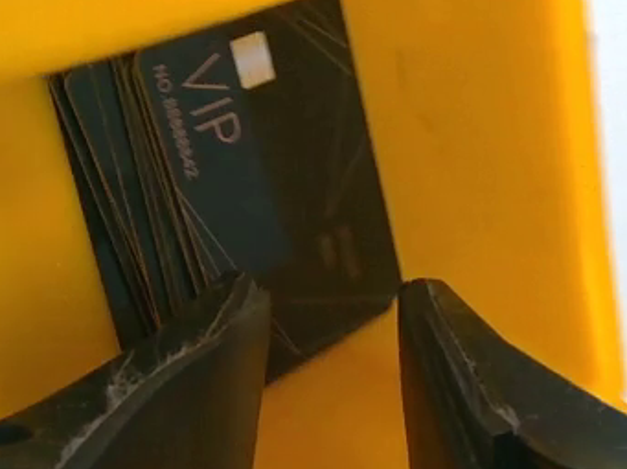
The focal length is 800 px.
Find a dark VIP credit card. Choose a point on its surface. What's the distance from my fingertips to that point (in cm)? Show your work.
Where the fingertips would meet: at (331, 291), depth ~ 14.9 cm
Dark VIP credit card: at (223, 164), depth ~ 18.9 cm
Forward = object depth - fingertip depth = 18.9 - 14.9 = 4.0 cm
Right of the fingertips ~ -2.6 cm
Down from the fingertips ~ -2.5 cm
Distance = sqrt(forward**2 + right**2 + down**2) = sqrt(4.0**2 + (-2.6)**2 + (-2.5)**2) = 5.4 cm
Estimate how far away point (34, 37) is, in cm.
9.6
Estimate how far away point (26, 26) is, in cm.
9.5
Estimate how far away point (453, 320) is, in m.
0.115
